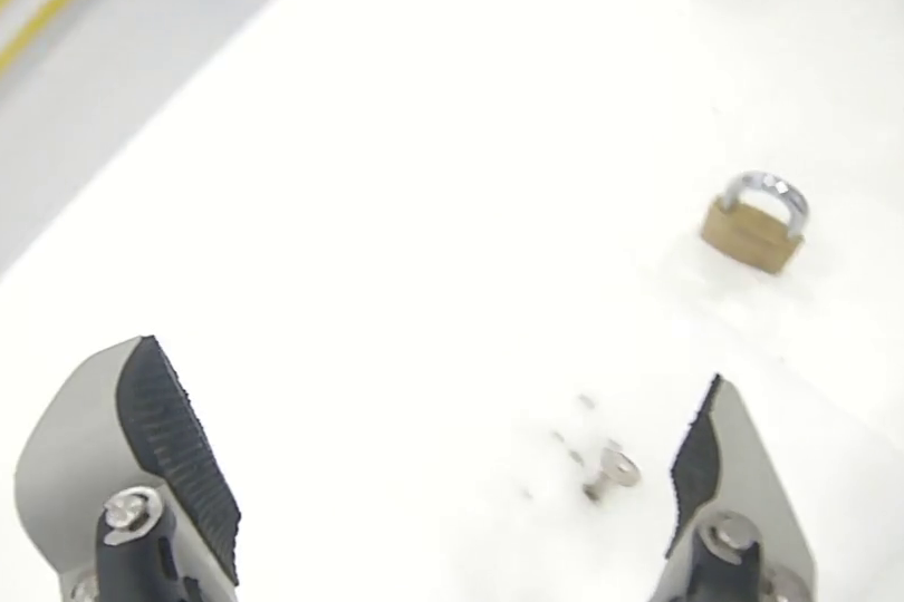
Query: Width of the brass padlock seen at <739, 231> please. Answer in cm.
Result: 4.1cm
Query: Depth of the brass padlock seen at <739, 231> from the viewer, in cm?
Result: 25.2cm
